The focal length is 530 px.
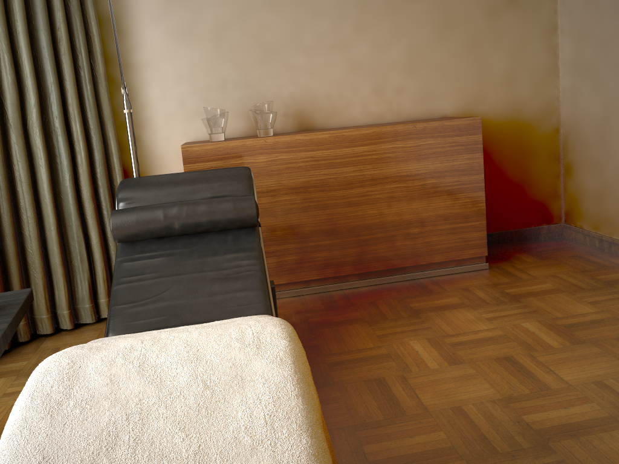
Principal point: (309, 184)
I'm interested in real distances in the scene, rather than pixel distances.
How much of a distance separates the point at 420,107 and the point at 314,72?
2.37ft

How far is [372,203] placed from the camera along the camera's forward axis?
298 cm

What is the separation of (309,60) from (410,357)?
1879 mm

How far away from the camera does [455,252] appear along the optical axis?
3098mm

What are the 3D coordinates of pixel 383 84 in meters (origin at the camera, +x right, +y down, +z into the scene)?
(0.47, -0.63, 3.36)

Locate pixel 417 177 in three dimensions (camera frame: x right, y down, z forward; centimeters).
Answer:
(61, -3, 301)

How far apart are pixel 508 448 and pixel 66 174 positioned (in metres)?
2.30

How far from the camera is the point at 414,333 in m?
2.37

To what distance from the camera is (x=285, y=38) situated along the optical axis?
323 centimetres

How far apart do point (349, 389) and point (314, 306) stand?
0.87 metres

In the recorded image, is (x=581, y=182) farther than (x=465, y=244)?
Yes

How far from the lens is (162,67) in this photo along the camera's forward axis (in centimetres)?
314

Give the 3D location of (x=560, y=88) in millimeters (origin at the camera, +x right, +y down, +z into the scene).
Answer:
(1669, -636, 3556)

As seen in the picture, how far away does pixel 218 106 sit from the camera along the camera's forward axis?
10.5 ft

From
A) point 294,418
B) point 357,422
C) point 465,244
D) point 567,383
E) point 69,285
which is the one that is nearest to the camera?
point 294,418

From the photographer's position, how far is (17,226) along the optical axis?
2.64 m

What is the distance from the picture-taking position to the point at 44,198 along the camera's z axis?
8.70ft

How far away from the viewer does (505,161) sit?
3.56m

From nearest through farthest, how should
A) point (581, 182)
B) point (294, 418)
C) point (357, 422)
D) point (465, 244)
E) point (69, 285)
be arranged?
point (294, 418)
point (357, 422)
point (69, 285)
point (465, 244)
point (581, 182)

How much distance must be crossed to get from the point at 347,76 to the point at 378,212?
90 centimetres

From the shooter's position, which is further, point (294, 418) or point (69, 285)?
point (69, 285)

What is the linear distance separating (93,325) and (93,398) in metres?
1.90
